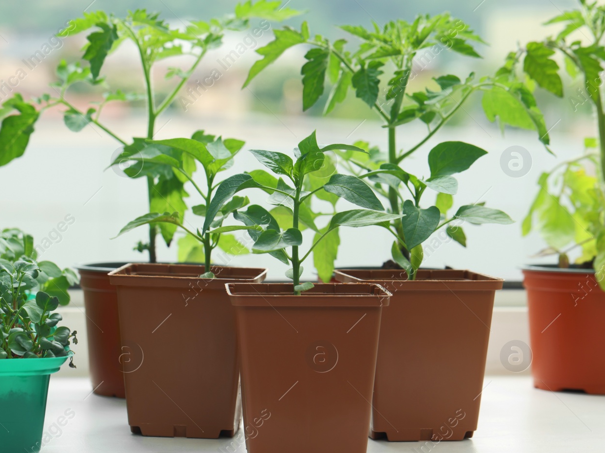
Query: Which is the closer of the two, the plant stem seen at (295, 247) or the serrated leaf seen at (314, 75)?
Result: The plant stem, by the look of it.
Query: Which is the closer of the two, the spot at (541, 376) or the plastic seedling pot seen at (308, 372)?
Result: The plastic seedling pot seen at (308, 372), by the look of it.
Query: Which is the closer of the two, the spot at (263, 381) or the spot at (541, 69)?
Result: The spot at (263, 381), by the look of it.
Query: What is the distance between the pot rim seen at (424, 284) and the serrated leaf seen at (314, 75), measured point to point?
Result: approx 16.4 cm
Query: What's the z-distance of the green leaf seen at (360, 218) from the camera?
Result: Depth: 48.0 cm.
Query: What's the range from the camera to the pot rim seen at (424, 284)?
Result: About 51.3 cm.
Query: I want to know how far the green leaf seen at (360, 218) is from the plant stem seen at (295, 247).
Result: Somewhere around 4.0 cm.
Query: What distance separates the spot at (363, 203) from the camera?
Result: Depth: 47.0 cm.
